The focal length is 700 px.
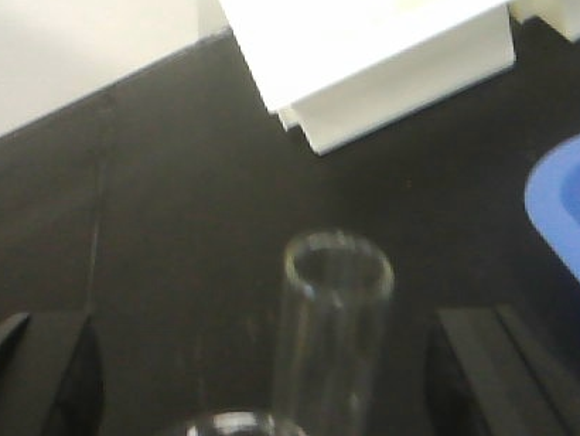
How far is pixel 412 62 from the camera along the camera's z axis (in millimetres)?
394

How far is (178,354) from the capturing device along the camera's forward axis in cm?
35.0

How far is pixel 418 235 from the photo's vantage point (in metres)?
0.343

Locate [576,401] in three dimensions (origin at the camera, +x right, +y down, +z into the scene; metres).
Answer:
(0.035, 0.022, 0.089)

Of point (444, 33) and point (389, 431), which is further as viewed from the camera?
point (444, 33)

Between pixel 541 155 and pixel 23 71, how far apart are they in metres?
0.481

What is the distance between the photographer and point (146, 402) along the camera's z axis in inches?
13.15

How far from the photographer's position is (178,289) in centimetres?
38.7

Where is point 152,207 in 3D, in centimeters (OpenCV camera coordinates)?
(-9.2, -0.7, 46.3)

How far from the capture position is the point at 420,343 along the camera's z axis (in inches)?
11.70

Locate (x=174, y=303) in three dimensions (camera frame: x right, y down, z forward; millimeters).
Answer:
(-63, 47, 380)

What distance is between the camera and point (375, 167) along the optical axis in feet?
1.301

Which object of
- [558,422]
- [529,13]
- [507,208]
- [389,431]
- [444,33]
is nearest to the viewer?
[558,422]

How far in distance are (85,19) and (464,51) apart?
1.209 feet

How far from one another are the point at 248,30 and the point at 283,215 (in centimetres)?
10.6

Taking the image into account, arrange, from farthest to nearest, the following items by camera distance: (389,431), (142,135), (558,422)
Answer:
(142,135) → (389,431) → (558,422)

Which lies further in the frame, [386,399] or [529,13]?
[529,13]

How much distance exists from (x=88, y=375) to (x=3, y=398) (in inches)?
0.64

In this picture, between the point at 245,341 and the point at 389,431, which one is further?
the point at 245,341

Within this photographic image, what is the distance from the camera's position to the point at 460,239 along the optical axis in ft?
1.082

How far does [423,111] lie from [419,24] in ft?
0.213

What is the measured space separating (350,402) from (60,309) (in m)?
0.217

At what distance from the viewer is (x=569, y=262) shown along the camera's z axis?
0.259 meters
